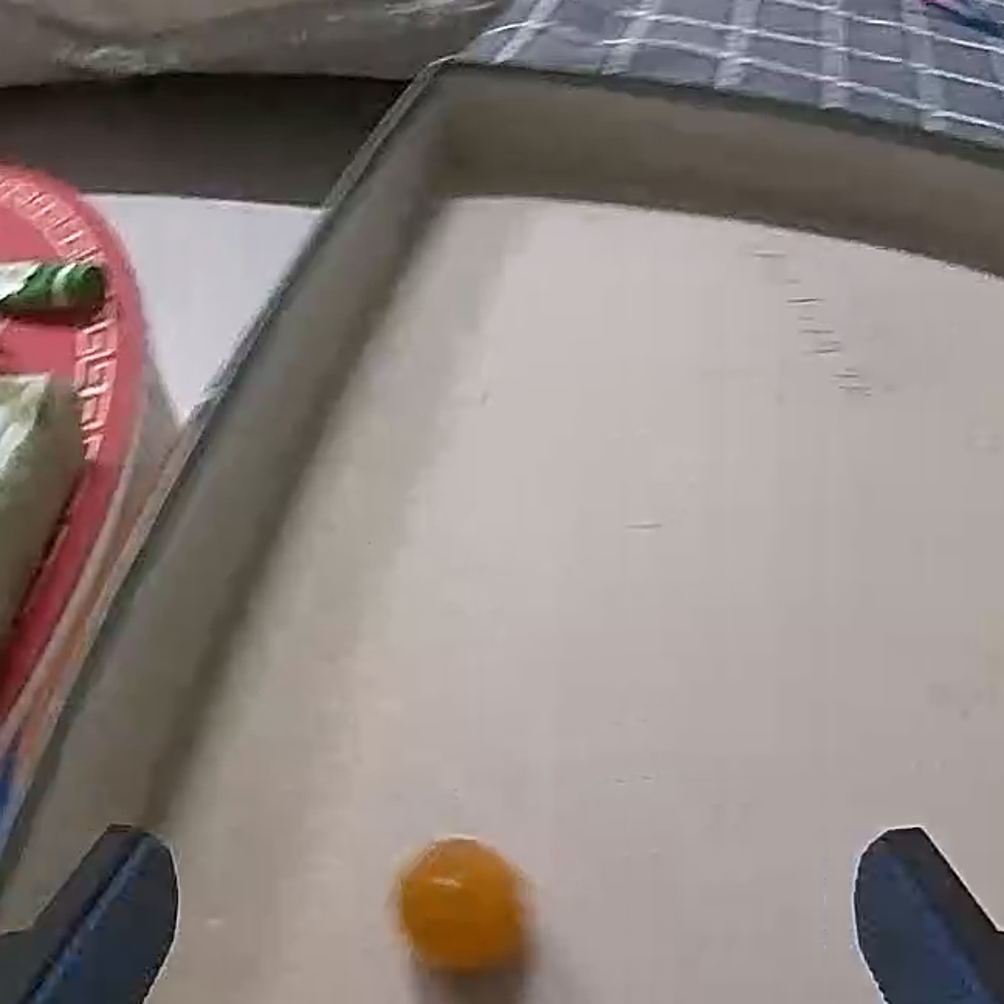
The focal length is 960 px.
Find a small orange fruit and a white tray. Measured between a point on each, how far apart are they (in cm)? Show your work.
Small orange fruit: pixel (456, 897), depth ≈ 12.7 cm
White tray: pixel (671, 499), depth ≈ 19.1 cm
Gap in the image plane ≈ 7.2 cm
Depth gap = 19.1 - 12.7 = 6.4 cm
Straight-line distance = sqrt(gap in the image plane^2 + depth gap^2) = sqrt(7.2^2 + 6.4^2) = 9.6 cm
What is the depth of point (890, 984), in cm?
9.7
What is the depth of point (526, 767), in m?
0.158
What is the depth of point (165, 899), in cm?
10.5
